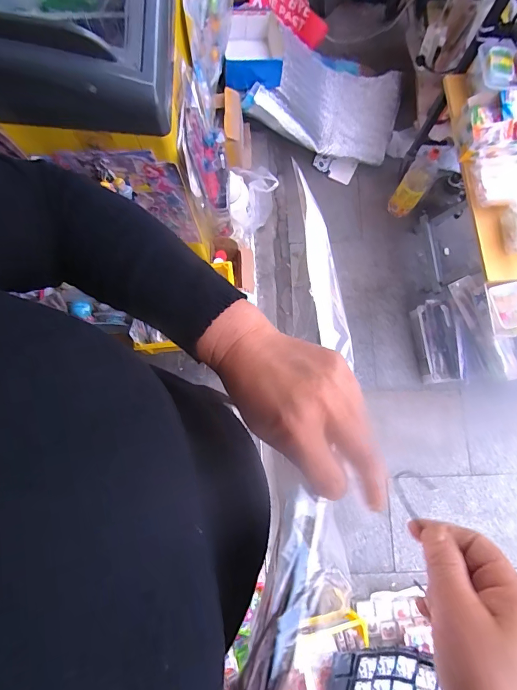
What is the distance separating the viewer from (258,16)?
1.309 m

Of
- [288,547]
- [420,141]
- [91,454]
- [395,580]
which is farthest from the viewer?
[420,141]

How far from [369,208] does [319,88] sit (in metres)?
0.476

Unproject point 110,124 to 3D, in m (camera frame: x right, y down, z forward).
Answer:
(-0.244, -0.364, 0.624)

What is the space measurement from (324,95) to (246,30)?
13.66 inches

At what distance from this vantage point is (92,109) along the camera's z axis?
591mm

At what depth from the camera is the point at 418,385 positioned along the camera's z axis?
1.367 metres

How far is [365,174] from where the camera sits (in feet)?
4.874

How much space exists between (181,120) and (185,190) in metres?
0.122

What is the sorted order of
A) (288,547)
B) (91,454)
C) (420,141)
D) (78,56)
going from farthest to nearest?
(420,141) > (78,56) > (91,454) > (288,547)

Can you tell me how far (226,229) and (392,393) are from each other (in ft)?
2.741

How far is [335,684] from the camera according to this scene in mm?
1024

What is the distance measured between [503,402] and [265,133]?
126.6cm

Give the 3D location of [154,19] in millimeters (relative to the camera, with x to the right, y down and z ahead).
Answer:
(-183, -573, 665)

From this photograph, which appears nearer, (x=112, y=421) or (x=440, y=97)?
(x=112, y=421)

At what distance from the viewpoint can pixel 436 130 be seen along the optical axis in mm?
1282

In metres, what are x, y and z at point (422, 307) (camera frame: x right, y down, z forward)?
(0.574, -0.130, 1.323)

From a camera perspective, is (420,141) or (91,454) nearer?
(91,454)

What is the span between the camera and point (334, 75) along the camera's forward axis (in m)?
1.443

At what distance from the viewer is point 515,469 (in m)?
1.256

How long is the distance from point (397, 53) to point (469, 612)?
1.796 metres

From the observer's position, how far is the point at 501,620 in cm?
20.2

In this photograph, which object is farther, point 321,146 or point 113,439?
point 321,146
